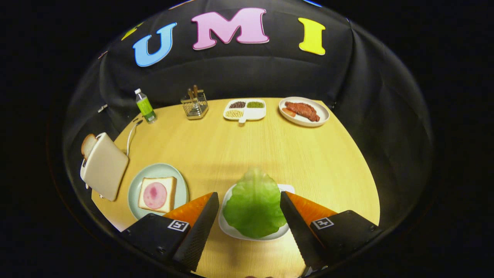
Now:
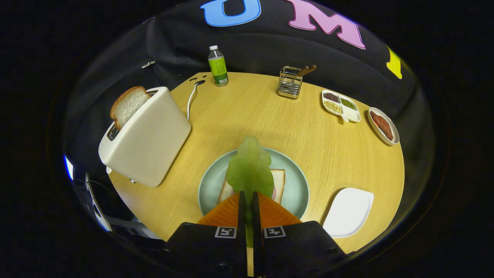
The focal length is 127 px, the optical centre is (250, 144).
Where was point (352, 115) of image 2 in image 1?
[257, 114]
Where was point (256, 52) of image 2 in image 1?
[174, 85]
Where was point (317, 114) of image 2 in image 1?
[218, 126]
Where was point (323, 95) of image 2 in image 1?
[228, 106]
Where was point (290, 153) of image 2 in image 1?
[184, 165]
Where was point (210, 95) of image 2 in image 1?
[143, 132]
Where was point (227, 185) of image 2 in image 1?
[141, 195]
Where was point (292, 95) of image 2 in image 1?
[198, 116]
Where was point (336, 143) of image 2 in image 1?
[230, 145]
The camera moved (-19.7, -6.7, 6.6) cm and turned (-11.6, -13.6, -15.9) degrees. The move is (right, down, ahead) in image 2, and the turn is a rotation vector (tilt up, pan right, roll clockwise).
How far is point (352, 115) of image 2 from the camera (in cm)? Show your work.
Same point in image 1: (257, 114)
Lens distortion: too large to triangulate
Depth ~ 33.2 cm
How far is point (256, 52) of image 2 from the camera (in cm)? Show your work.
Same point in image 1: (174, 85)
Lens distortion: too large to triangulate
Depth ~ 46.2 cm
